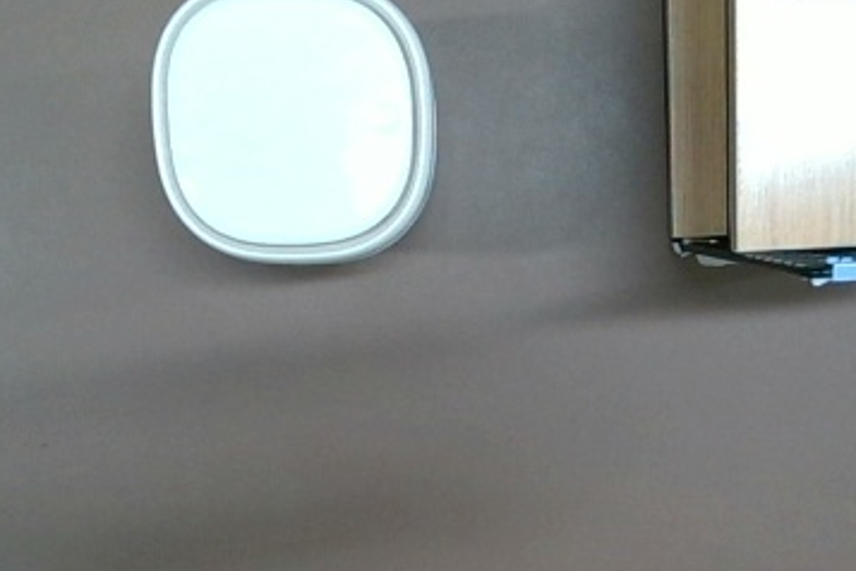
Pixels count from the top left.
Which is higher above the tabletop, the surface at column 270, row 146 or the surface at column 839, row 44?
The surface at column 839, row 44.
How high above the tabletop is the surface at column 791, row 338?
0.0 centimeters.
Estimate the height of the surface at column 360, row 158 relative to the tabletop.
13.6 centimeters.
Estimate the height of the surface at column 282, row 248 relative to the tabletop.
13.8 centimeters.
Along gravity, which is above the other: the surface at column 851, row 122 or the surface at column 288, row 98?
The surface at column 851, row 122.
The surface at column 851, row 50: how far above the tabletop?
16.5 centimeters.
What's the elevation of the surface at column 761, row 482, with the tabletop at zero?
0.0 centimeters.
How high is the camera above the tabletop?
58.7 centimeters.
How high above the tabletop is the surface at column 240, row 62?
13.7 centimeters.
